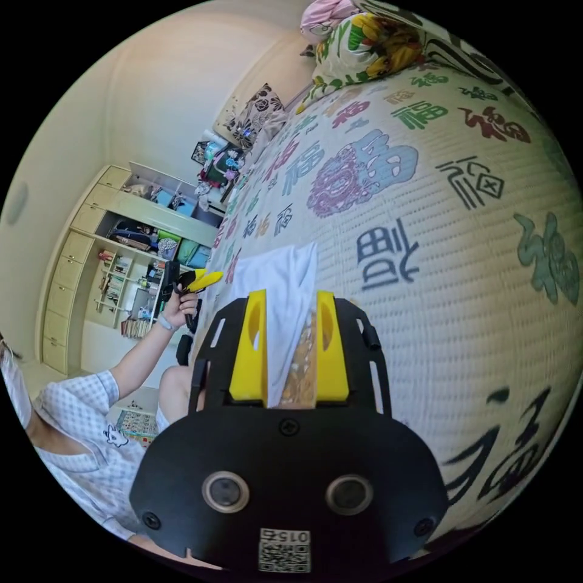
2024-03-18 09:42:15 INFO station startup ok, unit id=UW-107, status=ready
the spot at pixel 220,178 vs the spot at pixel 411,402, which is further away spot at pixel 220,178
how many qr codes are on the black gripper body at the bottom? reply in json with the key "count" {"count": 1}
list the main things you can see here bed, white cloth, grippers, person, shelves, floral pillow
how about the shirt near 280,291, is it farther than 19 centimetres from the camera yes
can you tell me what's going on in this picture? a black and yellow gripper holds a white cloth over a bed covered with colorful chinese characters, while a person beside it holds another yellow-tipped gripper near some shelves.
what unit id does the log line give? UW-107
